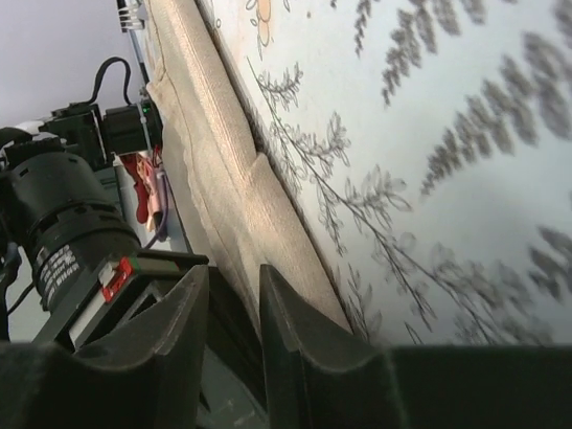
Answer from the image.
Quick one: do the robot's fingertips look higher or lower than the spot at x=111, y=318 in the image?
The robot's fingertips are higher in the image.
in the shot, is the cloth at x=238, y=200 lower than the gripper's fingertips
No.
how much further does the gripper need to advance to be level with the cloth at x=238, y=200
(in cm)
2.2 cm along the approach axis.
